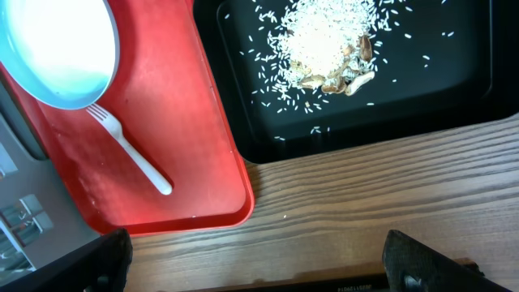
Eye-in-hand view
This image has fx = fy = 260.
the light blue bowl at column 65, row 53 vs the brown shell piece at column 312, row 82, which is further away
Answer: The light blue bowl.
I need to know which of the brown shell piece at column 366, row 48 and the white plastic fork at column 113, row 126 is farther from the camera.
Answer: The white plastic fork, it's more distant.
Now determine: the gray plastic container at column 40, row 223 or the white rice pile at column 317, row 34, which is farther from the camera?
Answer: The gray plastic container is the farther one.
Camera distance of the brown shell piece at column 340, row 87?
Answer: I'd estimate 0.279 meters.
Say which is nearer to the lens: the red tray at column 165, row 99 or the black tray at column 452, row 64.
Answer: I'd say the black tray.
